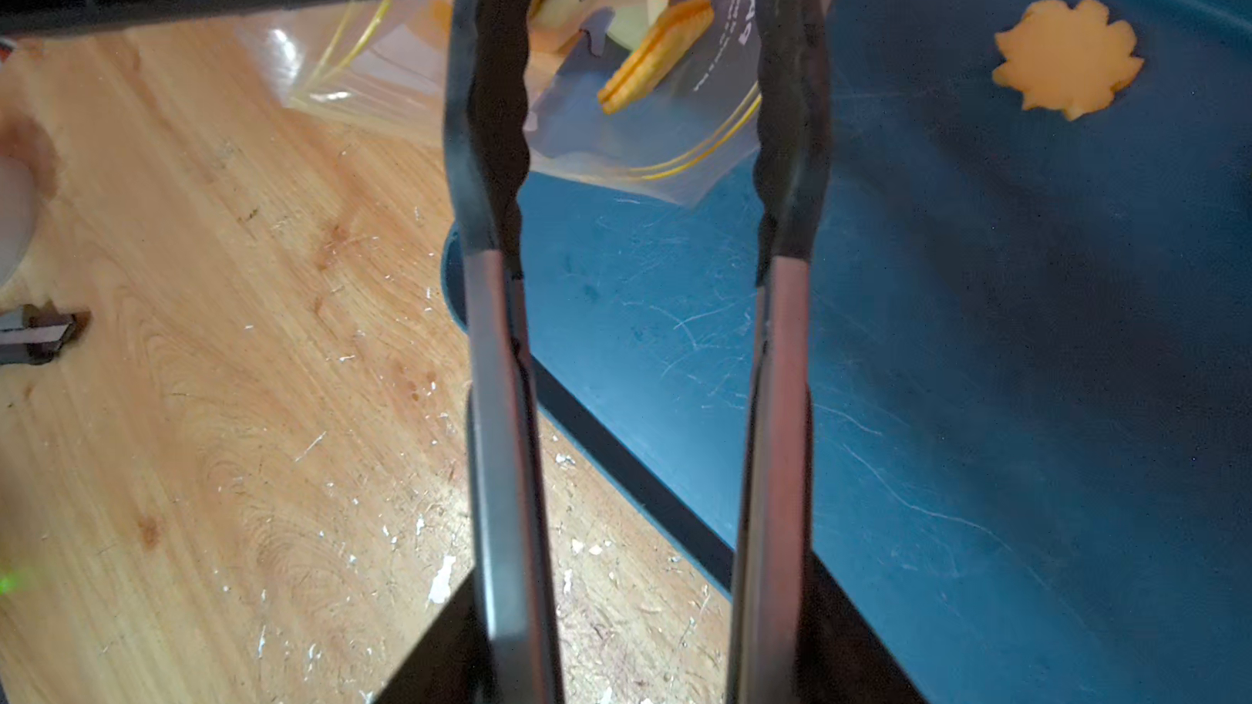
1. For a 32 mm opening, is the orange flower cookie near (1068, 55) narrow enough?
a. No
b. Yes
a. No
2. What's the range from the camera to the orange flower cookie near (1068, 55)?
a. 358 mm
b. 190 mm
b. 190 mm
